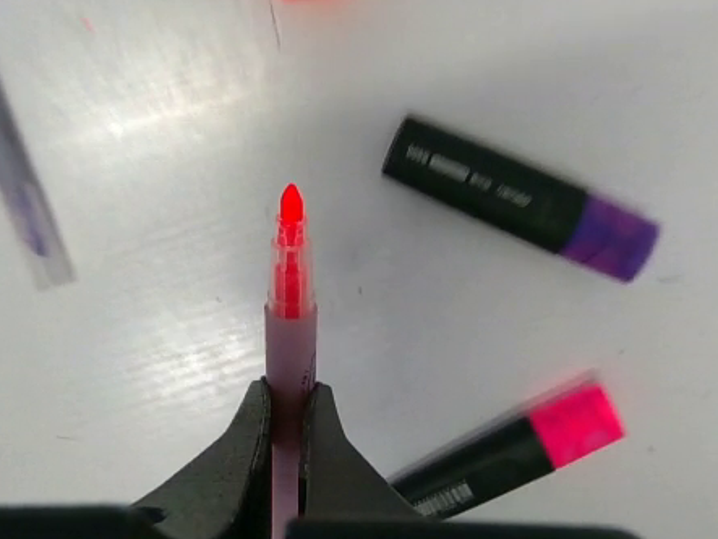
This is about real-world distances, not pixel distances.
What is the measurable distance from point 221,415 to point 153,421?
2.8 centimetres

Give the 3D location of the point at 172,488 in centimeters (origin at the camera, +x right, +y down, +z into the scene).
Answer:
(-2.6, 3.0, 8.4)

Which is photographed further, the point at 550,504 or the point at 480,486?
the point at 550,504

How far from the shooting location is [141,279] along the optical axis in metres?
0.24

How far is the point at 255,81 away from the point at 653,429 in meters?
0.22

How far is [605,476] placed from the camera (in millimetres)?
281

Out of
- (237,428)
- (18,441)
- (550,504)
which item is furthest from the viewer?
(550,504)

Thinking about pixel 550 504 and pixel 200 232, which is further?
pixel 550 504

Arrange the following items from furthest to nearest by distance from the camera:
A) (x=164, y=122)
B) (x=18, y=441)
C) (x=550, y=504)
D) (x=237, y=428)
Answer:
(x=550, y=504) → (x=18, y=441) → (x=164, y=122) → (x=237, y=428)

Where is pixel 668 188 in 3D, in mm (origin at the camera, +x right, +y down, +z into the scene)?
(119, -31, 253)

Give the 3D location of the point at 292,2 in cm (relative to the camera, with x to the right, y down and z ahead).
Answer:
(-2.3, -9.1, 22.4)

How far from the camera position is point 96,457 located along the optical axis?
0.25m

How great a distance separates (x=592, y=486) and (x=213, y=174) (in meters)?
0.21

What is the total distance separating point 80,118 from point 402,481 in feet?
0.63

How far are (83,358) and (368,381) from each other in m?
0.12

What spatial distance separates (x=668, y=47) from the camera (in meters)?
0.24

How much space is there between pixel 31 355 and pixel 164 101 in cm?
11.3

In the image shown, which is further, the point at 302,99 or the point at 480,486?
the point at 480,486

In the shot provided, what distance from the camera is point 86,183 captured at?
0.752ft

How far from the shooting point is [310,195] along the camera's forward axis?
23.9cm

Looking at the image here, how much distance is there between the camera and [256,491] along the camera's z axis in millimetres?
85

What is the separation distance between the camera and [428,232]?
247mm

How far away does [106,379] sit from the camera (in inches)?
9.71
